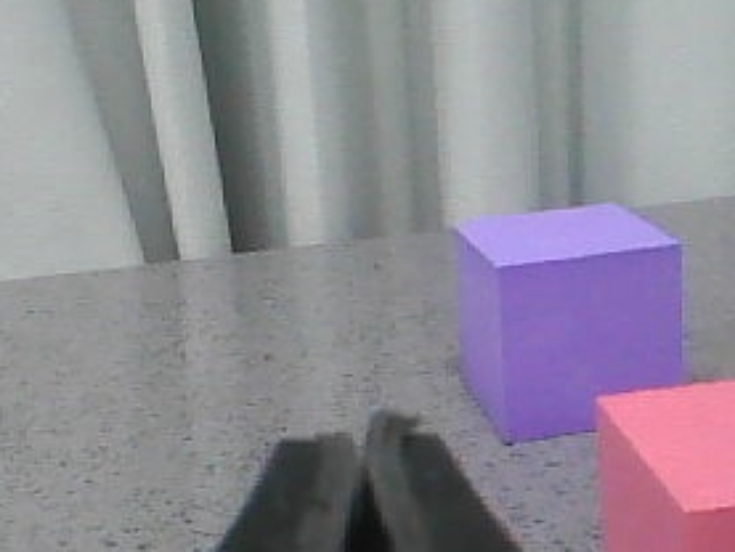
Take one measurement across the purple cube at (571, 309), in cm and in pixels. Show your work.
True size ~ 7.8 cm
Opposite edges: (564, 210), (580, 430)
Size in the image = sqrt((580 - 564)**2 + (430 - 210)**2) = 221 px
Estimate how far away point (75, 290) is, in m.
0.635
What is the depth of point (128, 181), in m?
0.677
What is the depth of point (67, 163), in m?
0.656
